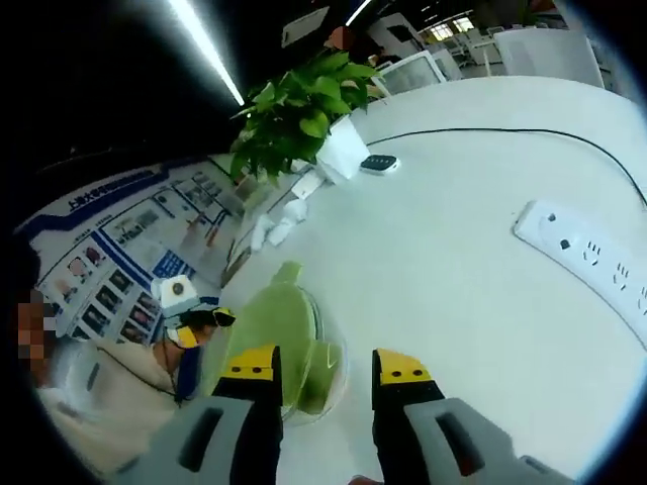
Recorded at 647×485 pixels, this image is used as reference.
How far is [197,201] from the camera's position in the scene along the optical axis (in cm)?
330.5

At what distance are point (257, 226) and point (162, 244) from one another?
7.037 feet

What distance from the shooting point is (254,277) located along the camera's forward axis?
50.5cm

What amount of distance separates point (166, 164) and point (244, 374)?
15.374 ft

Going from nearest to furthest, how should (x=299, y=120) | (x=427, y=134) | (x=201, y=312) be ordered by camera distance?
1. (x=201, y=312)
2. (x=299, y=120)
3. (x=427, y=134)

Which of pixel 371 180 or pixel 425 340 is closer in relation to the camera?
pixel 425 340

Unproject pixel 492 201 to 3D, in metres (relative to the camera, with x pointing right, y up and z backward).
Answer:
(0.184, 0.055, -0.196)

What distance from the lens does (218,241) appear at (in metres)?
3.019

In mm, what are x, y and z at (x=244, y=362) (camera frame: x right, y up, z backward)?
(-41, -52, -81)

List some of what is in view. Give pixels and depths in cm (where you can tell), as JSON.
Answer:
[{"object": "potted green plant", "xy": [308, 111], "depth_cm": 31.7}, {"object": "white power strip", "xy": [581, 258]}, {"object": "container", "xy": [278, 333], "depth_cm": 18.1}]

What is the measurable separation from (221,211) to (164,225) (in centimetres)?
190.5

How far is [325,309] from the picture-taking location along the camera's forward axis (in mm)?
274

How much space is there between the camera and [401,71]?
6.601 ft

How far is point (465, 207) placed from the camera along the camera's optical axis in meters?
0.221

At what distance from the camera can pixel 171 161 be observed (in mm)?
3209

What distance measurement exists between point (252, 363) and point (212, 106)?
507.7cm

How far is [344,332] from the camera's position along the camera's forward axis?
229 millimetres

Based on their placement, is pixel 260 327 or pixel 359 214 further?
pixel 359 214
